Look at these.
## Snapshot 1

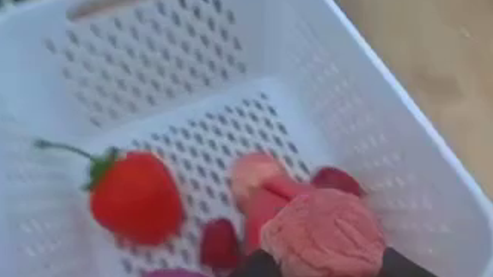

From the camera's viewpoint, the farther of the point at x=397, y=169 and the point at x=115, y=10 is the point at x=115, y=10.
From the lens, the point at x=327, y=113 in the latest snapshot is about 24.0 cm away.
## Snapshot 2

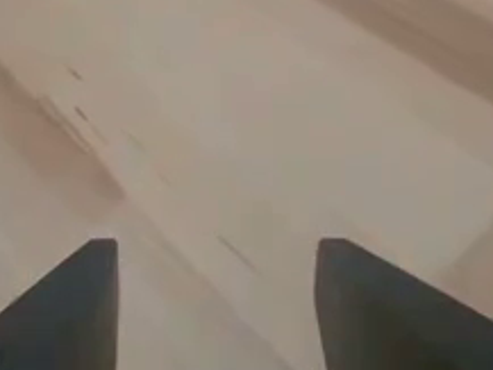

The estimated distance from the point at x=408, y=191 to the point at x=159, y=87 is 11.0 cm.
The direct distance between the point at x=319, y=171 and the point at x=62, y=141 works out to 11.0 cm.
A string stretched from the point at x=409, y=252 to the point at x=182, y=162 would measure 9.1 cm.
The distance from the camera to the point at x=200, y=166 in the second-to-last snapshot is 26.5 cm.
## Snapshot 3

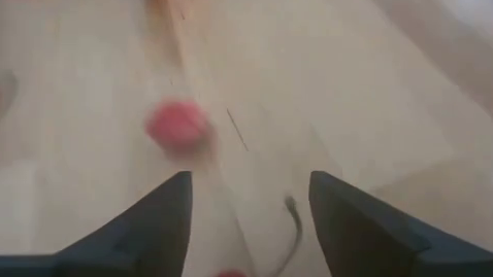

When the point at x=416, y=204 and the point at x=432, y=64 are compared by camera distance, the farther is the point at x=432, y=64.
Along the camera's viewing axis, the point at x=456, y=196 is 13.0 cm out.
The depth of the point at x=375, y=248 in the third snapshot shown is 7.2 cm.
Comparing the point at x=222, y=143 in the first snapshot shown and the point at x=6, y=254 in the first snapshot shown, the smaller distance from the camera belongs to the point at x=6, y=254 in the first snapshot shown.
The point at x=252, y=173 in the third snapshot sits 14.6 cm from the camera.
